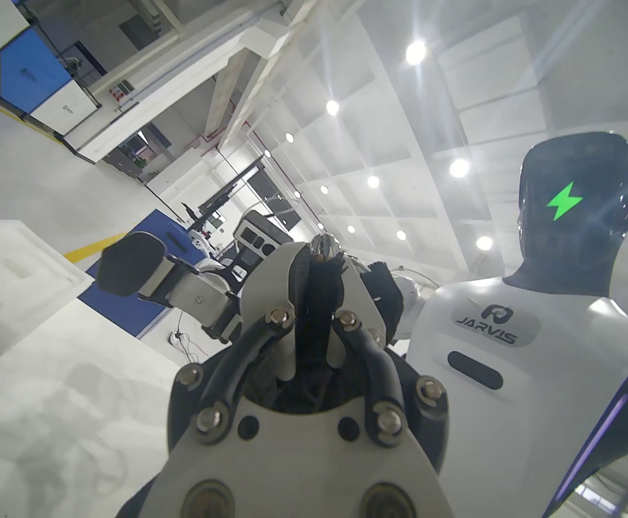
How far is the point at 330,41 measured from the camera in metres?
3.309

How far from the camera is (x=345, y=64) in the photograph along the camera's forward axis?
11.137 ft

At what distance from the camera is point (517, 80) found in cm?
214.2

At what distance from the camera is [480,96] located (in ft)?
8.203

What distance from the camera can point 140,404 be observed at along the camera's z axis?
408mm

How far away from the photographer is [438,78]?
264.9cm

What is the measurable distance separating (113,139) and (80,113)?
58.2 cm

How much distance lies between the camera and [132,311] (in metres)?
1.189

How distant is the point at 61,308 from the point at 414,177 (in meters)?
4.465

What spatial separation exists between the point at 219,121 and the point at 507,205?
6.998 meters

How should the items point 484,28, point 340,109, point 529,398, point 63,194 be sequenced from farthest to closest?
point 340,109 → point 63,194 → point 484,28 → point 529,398

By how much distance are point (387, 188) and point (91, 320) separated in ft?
15.798

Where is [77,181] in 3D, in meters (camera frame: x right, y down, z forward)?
(-3.106, -1.137, 3.078)

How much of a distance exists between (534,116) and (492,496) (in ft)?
11.559

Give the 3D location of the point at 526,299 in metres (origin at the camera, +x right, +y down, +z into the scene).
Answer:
(0.301, 0.048, 0.295)

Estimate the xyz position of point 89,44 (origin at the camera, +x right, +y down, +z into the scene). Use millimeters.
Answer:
(-3845, -3984, 3736)

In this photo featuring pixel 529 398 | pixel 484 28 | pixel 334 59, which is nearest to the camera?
pixel 529 398

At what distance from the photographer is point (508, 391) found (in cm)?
25.1

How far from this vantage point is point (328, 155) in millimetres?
5166

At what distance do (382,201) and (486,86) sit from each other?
102.40 inches

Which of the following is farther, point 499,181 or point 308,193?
point 308,193

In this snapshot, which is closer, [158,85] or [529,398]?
[529,398]

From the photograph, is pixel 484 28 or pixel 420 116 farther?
pixel 420 116
